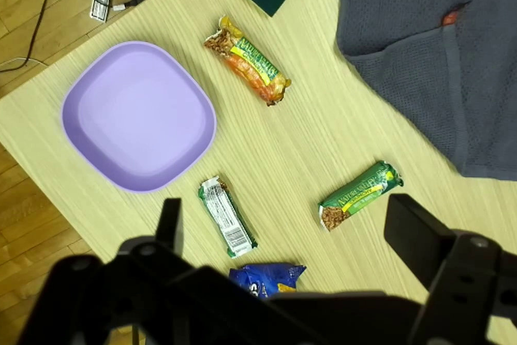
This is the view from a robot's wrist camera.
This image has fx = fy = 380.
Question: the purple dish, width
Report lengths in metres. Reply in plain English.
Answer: Side to side, the width of the purple dish is about 0.185 metres.

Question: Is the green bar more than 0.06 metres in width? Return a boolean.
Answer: false

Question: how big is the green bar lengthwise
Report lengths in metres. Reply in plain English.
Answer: At its longest, the green bar measures roughly 0.130 metres.

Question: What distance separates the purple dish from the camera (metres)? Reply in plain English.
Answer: The depth of the purple dish is 0.525 metres.

